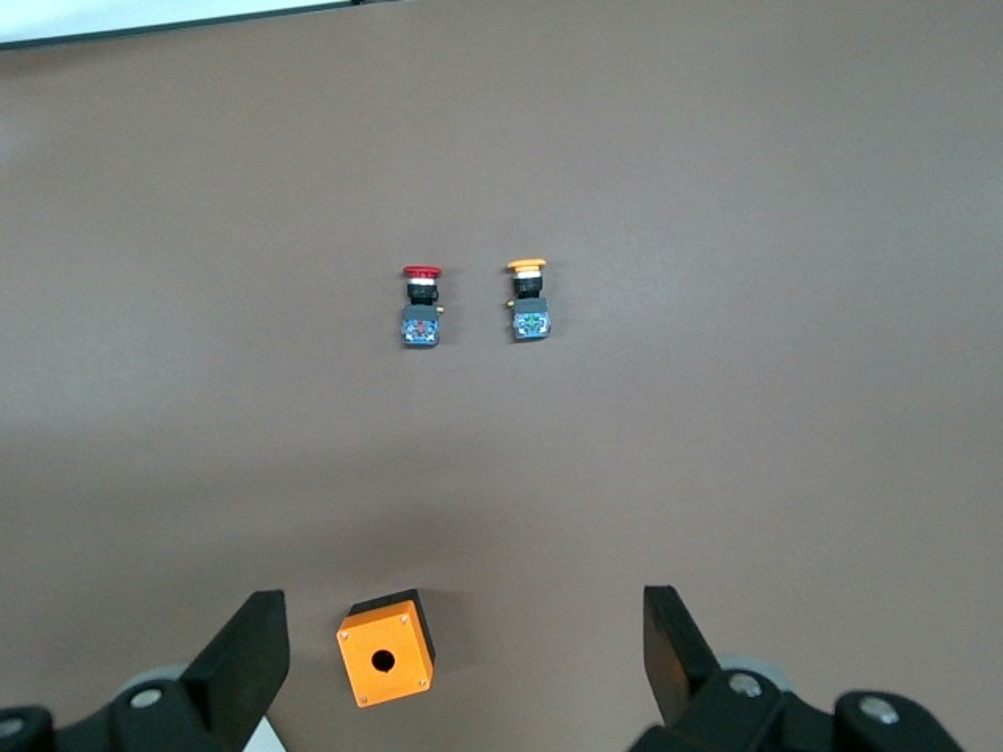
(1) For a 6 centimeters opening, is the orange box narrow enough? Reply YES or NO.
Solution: NO
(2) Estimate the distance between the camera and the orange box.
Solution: 57.9 centimeters
